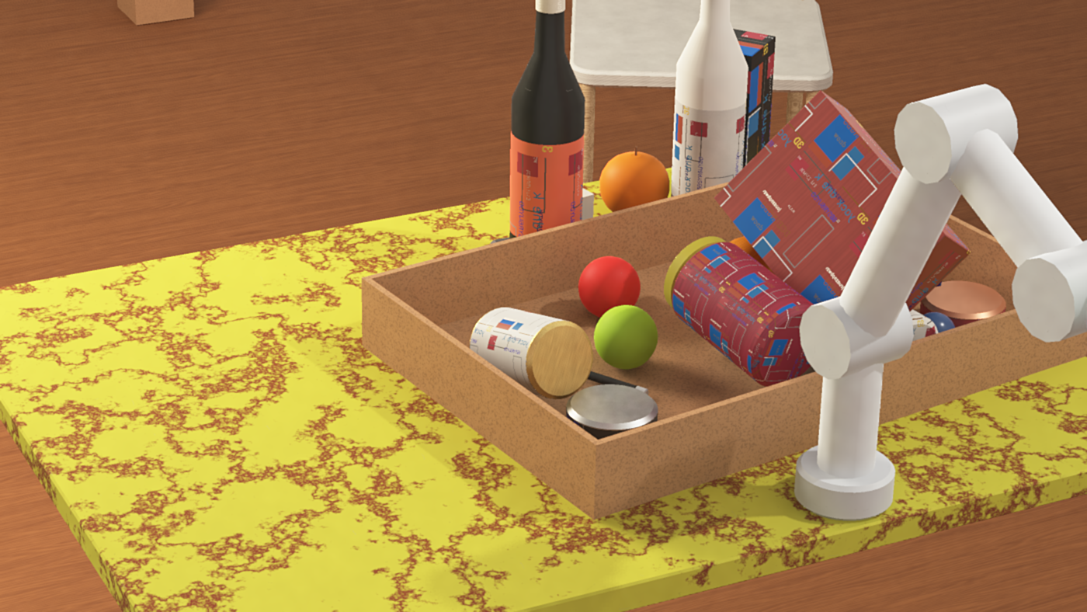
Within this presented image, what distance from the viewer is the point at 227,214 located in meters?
4.919

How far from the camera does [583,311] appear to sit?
2673 millimetres

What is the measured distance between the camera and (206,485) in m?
2.347

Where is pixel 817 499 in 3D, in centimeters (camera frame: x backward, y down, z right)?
(-230.9, 17.1, 24.1)

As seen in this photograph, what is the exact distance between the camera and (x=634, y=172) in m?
2.845

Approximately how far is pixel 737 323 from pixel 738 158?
17.24 inches

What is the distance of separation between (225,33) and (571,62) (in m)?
1.616

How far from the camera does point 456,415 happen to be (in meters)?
2.470

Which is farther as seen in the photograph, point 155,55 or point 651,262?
point 155,55

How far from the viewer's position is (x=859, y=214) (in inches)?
97.27

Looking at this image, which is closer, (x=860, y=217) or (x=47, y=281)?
(x=860, y=217)

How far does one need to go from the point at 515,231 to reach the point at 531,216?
0.031 metres

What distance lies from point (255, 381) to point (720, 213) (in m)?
0.568

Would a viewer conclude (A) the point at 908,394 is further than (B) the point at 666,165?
No

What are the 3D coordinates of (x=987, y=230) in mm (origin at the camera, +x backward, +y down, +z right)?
(-4922, -142, 834)

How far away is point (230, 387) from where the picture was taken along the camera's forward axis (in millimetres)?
2517

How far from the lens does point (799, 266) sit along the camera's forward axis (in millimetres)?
2493
